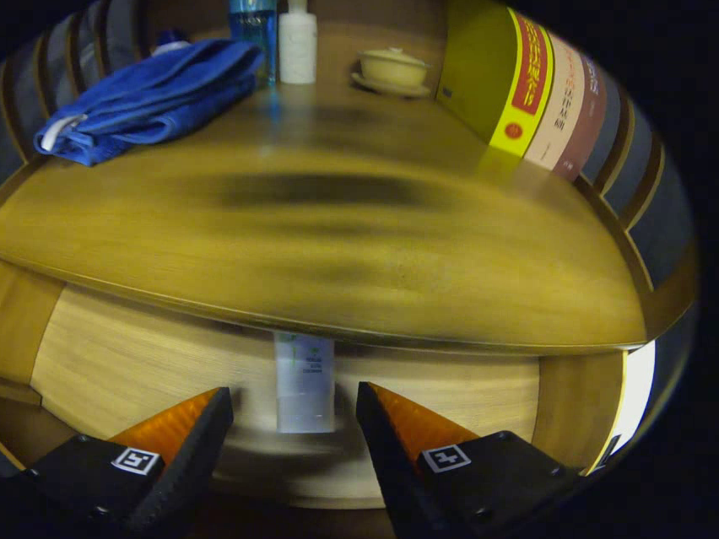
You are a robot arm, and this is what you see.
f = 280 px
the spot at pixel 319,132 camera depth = 153 millimeters
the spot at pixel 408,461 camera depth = 69 millimeters
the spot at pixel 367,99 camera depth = 227 millimeters
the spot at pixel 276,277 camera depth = 84 millimeters
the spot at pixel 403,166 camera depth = 139 millimeters
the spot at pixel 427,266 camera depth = 98 millimeters
